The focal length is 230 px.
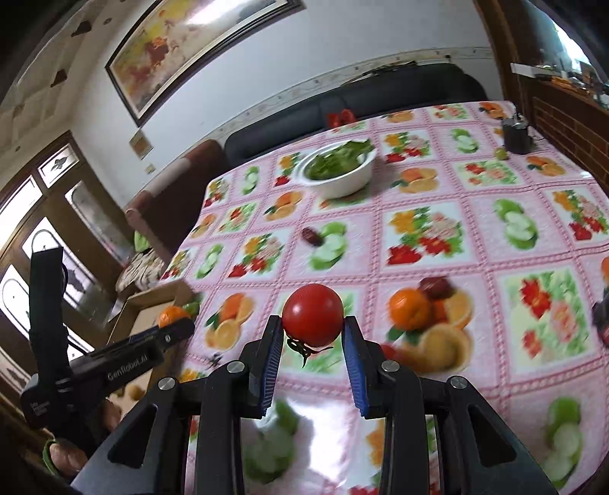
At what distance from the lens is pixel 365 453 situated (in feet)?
0.418

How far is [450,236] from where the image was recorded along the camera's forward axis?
23.1cm

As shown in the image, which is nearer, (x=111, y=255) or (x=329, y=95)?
(x=329, y=95)

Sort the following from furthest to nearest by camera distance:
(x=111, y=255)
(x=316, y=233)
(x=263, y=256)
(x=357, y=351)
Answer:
(x=111, y=255)
(x=263, y=256)
(x=316, y=233)
(x=357, y=351)

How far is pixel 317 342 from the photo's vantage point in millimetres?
107

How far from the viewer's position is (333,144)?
1.336ft

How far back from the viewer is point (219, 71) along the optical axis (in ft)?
4.125

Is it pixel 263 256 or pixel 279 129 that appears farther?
pixel 279 129

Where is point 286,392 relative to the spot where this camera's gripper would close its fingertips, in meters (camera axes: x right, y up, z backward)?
(-0.024, -0.083, -0.063)

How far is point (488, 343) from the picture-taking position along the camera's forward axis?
142mm

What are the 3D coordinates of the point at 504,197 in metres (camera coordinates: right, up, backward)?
(0.256, 0.086, -0.222)

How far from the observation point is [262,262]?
347 millimetres

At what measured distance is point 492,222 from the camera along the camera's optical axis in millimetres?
212

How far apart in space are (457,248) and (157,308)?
0.495m

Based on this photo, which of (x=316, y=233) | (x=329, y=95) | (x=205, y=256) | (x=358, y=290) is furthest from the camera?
(x=329, y=95)

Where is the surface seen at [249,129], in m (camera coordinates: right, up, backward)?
(-0.454, 0.976, -1.489)

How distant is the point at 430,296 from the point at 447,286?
0.019 metres

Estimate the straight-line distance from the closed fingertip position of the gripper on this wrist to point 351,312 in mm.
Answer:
105

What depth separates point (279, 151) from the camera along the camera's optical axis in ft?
1.752

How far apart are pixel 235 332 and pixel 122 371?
0.580 ft

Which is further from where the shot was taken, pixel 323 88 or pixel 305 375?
pixel 323 88

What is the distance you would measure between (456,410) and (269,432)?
0.583 ft

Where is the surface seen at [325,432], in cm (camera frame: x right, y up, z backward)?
(1.2, -13.7, -15.2)

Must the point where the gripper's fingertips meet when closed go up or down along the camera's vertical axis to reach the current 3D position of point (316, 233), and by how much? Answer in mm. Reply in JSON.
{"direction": "up", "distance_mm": 75}

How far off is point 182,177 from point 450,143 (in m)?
1.588

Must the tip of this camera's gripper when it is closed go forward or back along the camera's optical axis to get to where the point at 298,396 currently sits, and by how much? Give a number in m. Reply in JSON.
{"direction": "forward", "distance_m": 0.056}

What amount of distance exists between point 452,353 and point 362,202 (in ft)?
0.820
